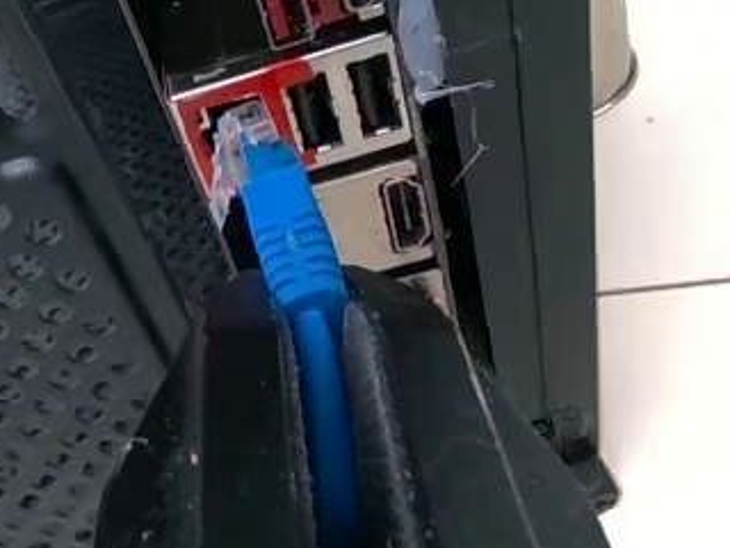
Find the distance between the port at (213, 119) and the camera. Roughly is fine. 11 cm
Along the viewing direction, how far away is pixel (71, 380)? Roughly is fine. 14 cm
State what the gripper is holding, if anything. The gripper is holding a blue cable with a clear plug on its end.
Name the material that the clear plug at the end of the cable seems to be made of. Transparent plastic
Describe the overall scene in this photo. A black gripper holds a blue network cable with its clear plug lined up at a port on the back of what looks like a desktop computer. The panel has red and beige sections with several ports, and black perforated metal is visible on the left. A pale tiled floor can be seen on the right.
